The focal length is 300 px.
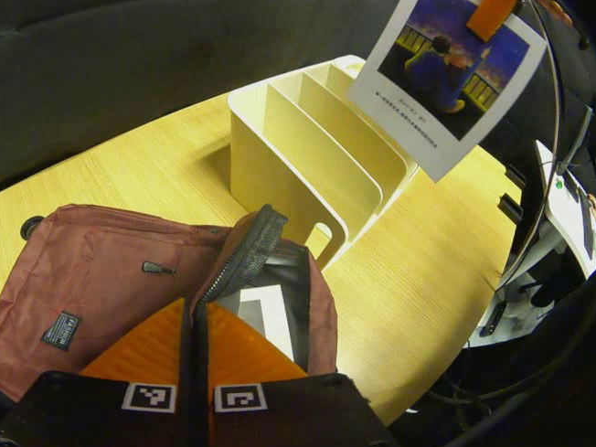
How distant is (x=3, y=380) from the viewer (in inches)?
5.15

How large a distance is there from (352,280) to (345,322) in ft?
0.24

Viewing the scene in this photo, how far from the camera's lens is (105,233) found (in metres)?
0.28

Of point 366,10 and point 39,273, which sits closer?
point 39,273

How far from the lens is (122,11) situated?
0.793 feet

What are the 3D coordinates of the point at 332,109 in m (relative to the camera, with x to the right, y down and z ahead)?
(0.066, -0.198, 0.434)

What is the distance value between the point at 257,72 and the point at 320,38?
24.6 cm

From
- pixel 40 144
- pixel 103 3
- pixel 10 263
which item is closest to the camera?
pixel 103 3

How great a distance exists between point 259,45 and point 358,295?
23.15 inches

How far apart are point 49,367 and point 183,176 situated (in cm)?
39.8

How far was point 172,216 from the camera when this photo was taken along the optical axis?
0.43 meters

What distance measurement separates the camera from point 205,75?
50.1 centimetres

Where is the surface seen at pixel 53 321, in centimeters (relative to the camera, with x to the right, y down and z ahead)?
(-23.1, 12.9, 20.7)

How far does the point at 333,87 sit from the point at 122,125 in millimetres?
418

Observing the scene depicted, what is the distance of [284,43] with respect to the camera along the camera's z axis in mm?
590

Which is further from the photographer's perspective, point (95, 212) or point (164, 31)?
point (164, 31)

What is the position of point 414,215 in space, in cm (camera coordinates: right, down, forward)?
(23.1, -1.0, 54.1)

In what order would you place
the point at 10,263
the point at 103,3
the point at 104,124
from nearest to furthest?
the point at 103,3
the point at 10,263
the point at 104,124

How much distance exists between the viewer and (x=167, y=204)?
0.43 metres

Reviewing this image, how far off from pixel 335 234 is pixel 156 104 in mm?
439

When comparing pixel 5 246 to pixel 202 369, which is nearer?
pixel 202 369

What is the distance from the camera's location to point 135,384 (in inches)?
2.52

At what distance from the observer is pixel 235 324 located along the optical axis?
0.393 feet
